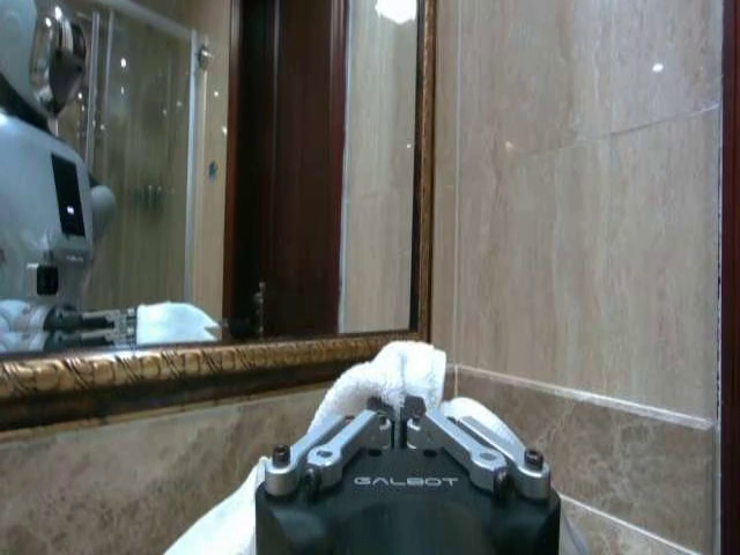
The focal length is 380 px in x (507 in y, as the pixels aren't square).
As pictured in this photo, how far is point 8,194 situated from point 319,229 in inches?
25.89

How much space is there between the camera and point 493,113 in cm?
66.1

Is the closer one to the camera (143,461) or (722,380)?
(143,461)

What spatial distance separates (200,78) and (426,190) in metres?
1.55

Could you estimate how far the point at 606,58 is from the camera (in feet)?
1.76

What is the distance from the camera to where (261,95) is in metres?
1.43

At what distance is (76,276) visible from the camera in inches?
32.08

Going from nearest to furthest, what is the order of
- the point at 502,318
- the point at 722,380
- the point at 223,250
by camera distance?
1. the point at 722,380
2. the point at 502,318
3. the point at 223,250

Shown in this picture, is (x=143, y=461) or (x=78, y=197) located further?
(x=78, y=197)

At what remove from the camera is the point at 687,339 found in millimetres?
451

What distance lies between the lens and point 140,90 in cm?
136.1

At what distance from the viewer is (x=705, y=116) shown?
45.3 cm

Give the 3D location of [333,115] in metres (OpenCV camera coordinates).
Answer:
(-0.108, -0.332, 0.987)

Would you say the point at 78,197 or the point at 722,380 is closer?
the point at 722,380

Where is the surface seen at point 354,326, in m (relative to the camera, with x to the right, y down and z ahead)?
(-0.047, 0.076, 0.876)

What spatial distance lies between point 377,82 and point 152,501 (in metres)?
0.76

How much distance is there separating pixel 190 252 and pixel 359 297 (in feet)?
3.75

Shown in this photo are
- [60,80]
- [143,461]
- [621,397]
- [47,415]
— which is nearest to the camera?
[47,415]

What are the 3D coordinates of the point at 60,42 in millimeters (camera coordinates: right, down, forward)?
(-678, -391, 808)

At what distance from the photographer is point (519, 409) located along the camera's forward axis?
0.59 m

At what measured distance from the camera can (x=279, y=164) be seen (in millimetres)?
1346

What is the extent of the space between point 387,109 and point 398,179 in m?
0.13

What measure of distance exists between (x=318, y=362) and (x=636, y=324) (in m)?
0.42
